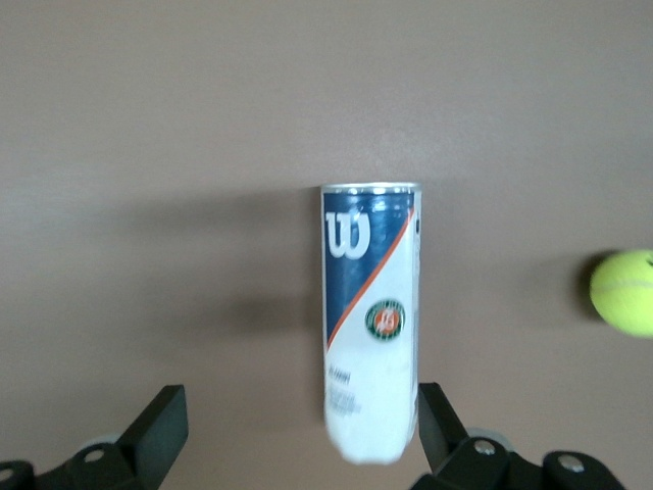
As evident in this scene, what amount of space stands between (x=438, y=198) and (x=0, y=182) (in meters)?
0.368

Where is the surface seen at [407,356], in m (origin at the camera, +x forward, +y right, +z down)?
(0.289, 0.058, 0.081)

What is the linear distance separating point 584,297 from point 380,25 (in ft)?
0.955

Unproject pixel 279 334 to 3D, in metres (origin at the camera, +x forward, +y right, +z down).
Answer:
(0.351, -0.044, 0.078)

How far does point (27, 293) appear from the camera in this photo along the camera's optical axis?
343mm

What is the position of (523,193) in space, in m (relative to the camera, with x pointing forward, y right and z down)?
(0.332, 0.165, -0.045)

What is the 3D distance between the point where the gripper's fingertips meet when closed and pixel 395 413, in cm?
15.6

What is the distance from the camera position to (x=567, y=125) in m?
0.323

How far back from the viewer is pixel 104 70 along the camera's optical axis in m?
0.315

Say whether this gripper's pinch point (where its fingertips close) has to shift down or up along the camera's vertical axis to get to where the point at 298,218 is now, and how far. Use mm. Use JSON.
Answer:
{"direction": "up", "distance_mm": 83}

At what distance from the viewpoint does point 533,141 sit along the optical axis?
325mm

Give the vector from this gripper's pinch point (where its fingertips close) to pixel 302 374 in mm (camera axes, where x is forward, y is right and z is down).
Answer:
(194, -13, 56)

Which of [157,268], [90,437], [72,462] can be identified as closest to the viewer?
[72,462]

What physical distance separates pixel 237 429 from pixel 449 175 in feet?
0.977

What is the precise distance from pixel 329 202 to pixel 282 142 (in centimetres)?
8.1

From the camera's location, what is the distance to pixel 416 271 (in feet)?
0.943

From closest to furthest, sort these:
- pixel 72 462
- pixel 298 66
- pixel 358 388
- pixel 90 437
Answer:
1. pixel 72 462
2. pixel 358 388
3. pixel 298 66
4. pixel 90 437

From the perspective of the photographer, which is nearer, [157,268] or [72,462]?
[72,462]

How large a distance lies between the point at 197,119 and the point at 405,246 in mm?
197

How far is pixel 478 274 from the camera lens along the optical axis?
344mm

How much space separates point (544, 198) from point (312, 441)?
0.301 metres

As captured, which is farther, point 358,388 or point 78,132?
point 78,132

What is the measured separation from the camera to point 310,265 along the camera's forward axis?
1.122ft

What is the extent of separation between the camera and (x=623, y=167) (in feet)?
1.079

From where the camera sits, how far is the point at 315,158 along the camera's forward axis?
32.7 cm

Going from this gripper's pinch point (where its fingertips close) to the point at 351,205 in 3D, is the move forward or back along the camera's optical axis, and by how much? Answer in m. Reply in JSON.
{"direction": "forward", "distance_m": 0.105}

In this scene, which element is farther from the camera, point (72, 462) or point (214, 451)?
point (214, 451)
